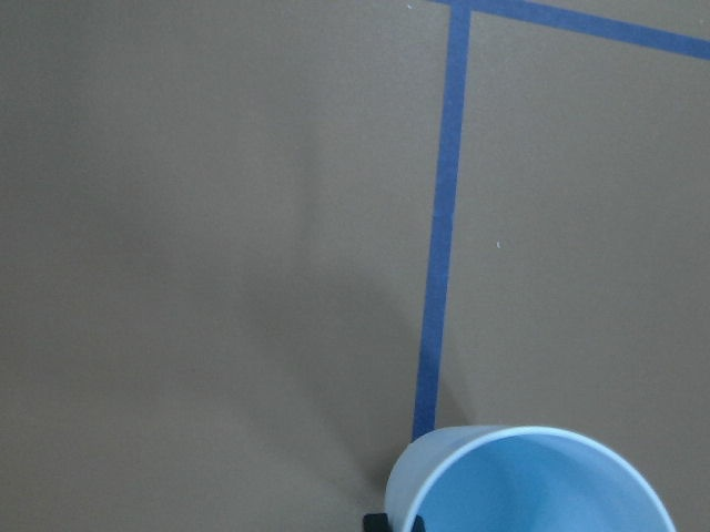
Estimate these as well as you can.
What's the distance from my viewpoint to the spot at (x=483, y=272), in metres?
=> 0.248 m, roughly.
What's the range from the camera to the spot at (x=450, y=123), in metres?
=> Looks like 0.247 m.
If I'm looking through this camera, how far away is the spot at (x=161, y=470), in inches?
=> It's 8.6 in away.
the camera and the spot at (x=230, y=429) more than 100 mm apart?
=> Yes.
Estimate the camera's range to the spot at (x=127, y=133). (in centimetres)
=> Looks like 22.1 cm.
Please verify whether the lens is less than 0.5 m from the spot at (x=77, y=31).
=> Yes.
